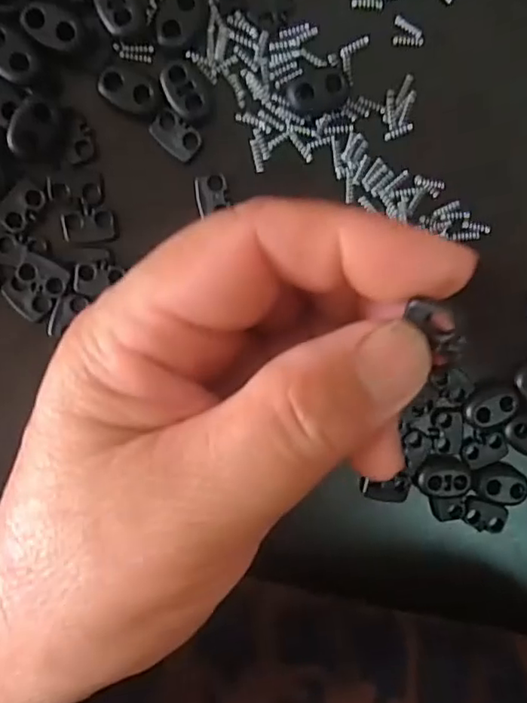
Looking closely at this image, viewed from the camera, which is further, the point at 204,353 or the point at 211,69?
the point at 211,69

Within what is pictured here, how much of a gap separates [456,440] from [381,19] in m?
0.160

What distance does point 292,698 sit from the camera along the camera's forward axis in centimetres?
17.3

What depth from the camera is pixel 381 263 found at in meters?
0.112

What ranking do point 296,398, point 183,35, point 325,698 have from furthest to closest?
point 183,35 → point 325,698 → point 296,398

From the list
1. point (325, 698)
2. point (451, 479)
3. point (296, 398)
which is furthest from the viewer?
point (451, 479)

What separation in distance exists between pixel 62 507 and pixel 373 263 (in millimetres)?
75

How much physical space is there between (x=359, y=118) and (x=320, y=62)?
0.024m

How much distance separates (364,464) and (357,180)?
0.405ft

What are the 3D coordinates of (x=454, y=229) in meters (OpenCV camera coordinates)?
(0.073, -0.046, 0.223)

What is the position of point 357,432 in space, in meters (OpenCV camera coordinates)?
(0.018, 0.016, 0.113)

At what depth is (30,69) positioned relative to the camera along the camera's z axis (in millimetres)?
194

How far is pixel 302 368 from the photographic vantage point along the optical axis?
0.114 metres

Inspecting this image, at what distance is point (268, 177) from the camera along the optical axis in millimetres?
217

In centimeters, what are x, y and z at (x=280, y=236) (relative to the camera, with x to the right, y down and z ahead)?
(0.3, -2.2, 11.1)

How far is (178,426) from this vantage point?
4.55 inches

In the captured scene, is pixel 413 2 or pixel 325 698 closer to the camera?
pixel 325 698

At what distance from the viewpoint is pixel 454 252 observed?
4.38 inches

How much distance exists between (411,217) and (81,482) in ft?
0.526

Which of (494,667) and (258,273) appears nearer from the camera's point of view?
(258,273)

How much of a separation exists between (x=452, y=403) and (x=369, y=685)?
0.348ft

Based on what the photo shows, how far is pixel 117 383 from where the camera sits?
115 millimetres

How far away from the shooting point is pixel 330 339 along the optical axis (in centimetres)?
11.8
